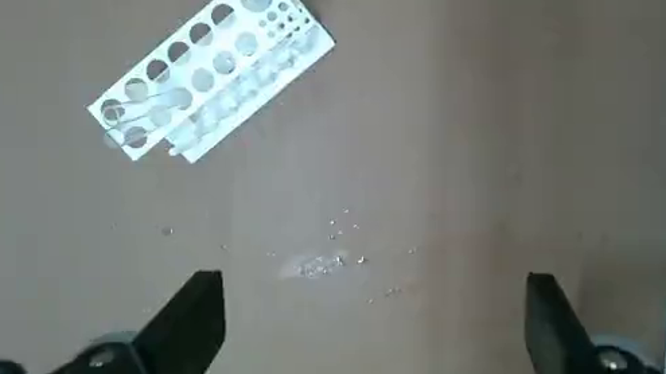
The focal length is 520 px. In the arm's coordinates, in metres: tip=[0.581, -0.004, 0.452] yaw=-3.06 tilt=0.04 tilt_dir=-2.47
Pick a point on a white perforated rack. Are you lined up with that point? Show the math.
White perforated rack: at (249, 43)
Where the gripper would land: (393, 114)
Gap right in the image ~ -0.136 m
Gap up in the image ~ 0.079 m
Image right, in the arm's axes = (cos(yaw), sin(yaw)) = (cos(-3.06), sin(-3.06)) = (-0.997, -0.082)
Image up, in the arm's axes = (-sin(yaw), cos(yaw)) = (0.082, -0.997)
Move = gap right * image right + gap up * image up = -0.136 * (-0.997, -0.082) + 0.079 * (0.082, -0.997) = (0.142, -0.068) m
Target = tip + move = (0.581, -0.004) + (0.142, -0.068) = (0.723, -0.072) m
Length of the move = sqrt(0.142**2 + (-0.068)**2) = 0.157 m
Lined up (within 0.02 m)? 0.157 >= 0.02, so no
